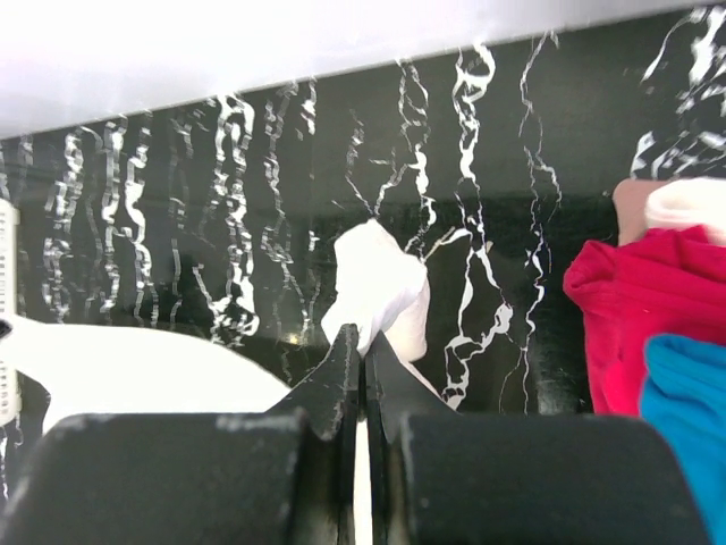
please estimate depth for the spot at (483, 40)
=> 29.4 cm
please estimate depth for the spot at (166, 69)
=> 34.6 cm
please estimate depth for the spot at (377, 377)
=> 9.7 cm
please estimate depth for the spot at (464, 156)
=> 30.6 cm
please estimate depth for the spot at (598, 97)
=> 26.9 cm
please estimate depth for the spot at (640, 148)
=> 26.1 cm
